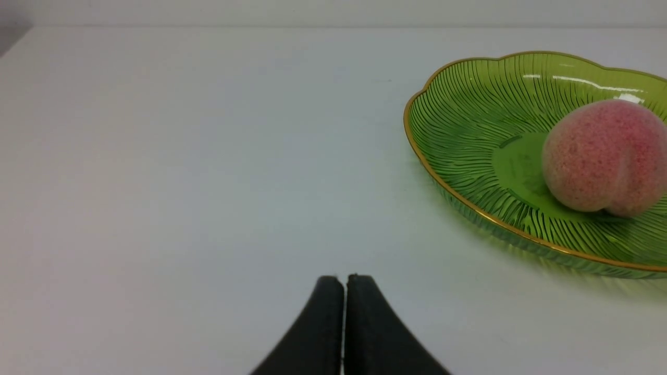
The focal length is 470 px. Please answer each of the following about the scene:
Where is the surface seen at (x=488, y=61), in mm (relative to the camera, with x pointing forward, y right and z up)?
(402, 130, 113)

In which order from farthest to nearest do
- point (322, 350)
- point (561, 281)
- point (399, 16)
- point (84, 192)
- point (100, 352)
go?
1. point (399, 16)
2. point (84, 192)
3. point (561, 281)
4. point (100, 352)
5. point (322, 350)

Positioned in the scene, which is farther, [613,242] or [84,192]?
[84,192]

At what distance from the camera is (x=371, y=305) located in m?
0.097

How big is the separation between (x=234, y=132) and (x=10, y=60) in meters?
0.273

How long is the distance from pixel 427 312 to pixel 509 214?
4.04 inches

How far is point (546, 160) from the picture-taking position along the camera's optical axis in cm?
31.5

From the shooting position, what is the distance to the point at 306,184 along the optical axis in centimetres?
34.6

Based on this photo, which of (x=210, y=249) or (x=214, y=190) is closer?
(x=210, y=249)

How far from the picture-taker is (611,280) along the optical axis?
0.940ft

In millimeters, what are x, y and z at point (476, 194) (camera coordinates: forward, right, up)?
(336, 100, 0)

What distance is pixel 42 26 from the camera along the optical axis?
1.762ft

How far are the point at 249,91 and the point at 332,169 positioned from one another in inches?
5.43

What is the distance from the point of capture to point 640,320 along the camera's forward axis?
0.266m

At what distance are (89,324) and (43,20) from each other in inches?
16.95

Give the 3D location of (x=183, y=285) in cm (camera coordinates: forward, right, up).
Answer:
(27.7, -8.9, -5.4)

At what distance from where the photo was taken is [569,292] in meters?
0.279

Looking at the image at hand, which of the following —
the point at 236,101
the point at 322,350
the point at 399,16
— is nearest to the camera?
the point at 322,350

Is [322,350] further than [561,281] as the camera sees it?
No

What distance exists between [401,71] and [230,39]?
0.196 meters

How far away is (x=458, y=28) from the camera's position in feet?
1.838

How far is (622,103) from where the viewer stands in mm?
296

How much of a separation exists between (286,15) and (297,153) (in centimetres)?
24.1
